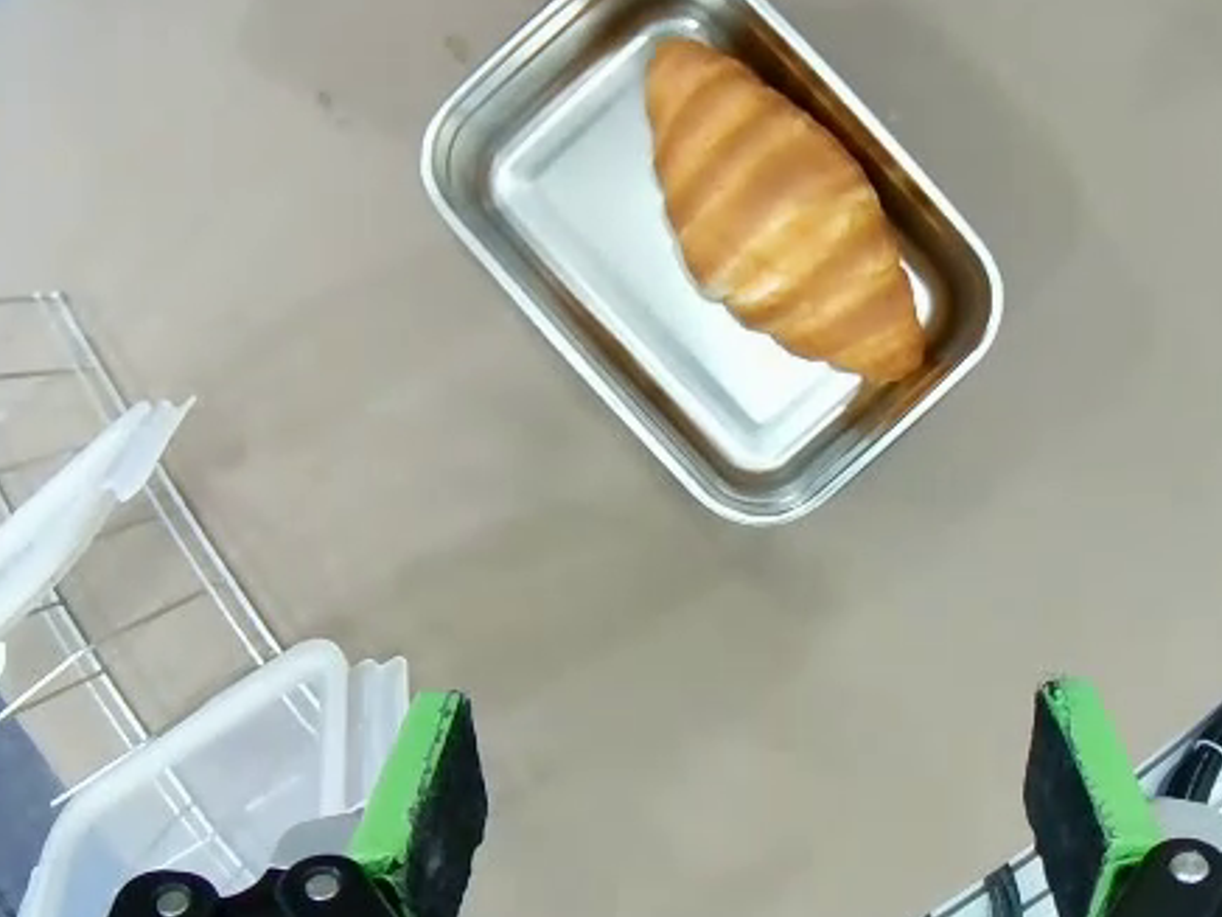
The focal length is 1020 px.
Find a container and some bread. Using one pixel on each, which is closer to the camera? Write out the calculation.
Container: at (539, 152), depth ~ 37.7 cm
Bread: at (783, 228), depth ~ 33.5 cm
Compare the depths: 33.5 < 37.7
Closer to the camera: bread
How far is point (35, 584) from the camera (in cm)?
24.1
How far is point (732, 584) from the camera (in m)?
0.392
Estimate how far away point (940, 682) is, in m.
0.396
